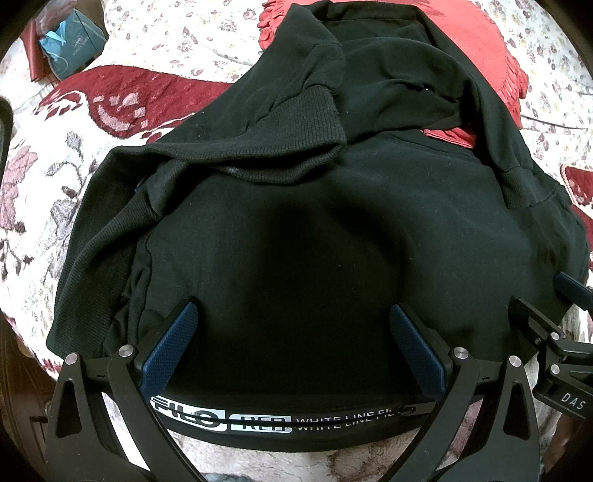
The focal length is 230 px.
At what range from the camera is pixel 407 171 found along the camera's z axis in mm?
133

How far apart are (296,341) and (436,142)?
0.19m

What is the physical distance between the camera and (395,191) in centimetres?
12.7

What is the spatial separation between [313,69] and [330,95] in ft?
0.07

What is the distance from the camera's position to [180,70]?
26.8 centimetres

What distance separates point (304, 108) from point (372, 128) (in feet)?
0.23

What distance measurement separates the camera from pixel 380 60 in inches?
5.14

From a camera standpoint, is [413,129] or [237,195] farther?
[413,129]

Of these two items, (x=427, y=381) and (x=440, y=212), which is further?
(x=440, y=212)

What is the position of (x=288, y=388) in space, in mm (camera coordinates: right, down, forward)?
(-3, 69, 91)

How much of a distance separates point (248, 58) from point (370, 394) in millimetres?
423

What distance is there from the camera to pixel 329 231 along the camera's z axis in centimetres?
11.8

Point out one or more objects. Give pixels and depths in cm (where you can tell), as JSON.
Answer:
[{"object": "blue bag", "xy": [71, 44]}, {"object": "ribbed leg cuffs", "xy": [296, 122], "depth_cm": 9.4}]

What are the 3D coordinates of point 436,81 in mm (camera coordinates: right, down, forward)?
(124, -141, 133)

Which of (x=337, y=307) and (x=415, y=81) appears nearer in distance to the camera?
(x=337, y=307)

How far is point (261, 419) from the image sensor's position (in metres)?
0.09

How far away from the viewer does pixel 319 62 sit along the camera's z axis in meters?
0.09

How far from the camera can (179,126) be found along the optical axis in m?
0.13
